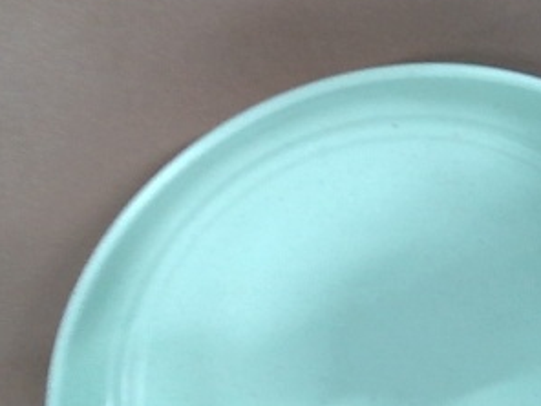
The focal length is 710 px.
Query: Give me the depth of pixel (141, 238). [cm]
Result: It's roughly 18.2 cm from the lens.
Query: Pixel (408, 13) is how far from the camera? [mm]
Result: Pixel (408, 13) sits about 190 mm away.
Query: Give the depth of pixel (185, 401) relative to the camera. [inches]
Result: 8.0 in.
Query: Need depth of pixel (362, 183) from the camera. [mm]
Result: It's 194 mm away.
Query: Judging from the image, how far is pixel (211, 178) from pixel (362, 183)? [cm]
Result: It comes to 4.2 cm.
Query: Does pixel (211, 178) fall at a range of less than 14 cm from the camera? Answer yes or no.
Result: no
